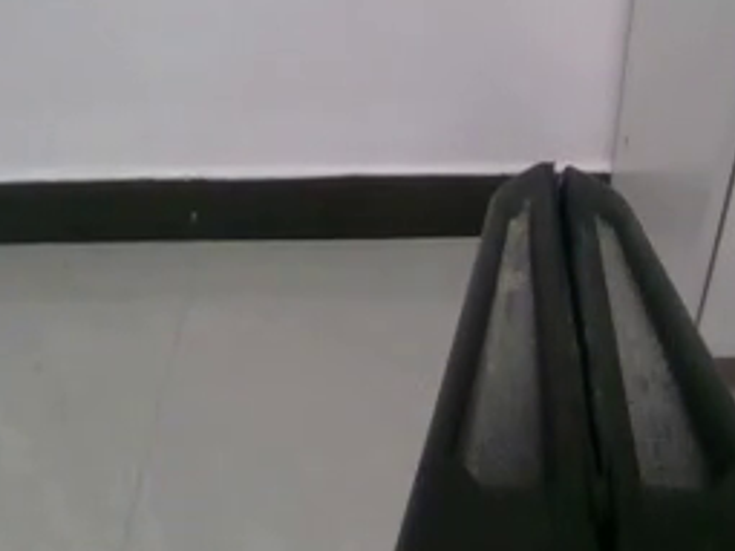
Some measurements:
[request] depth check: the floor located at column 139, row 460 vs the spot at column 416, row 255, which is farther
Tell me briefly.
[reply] The spot at column 416, row 255, it's more distant.
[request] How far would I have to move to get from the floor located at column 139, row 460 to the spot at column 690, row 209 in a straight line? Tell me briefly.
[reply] It's about 18.8 inches.
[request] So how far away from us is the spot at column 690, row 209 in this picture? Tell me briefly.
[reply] Looks like 23.2 inches.
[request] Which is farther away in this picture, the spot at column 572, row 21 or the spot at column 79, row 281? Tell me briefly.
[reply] The spot at column 79, row 281, by depth.
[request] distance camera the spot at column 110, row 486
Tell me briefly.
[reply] Looks like 30.5 inches.
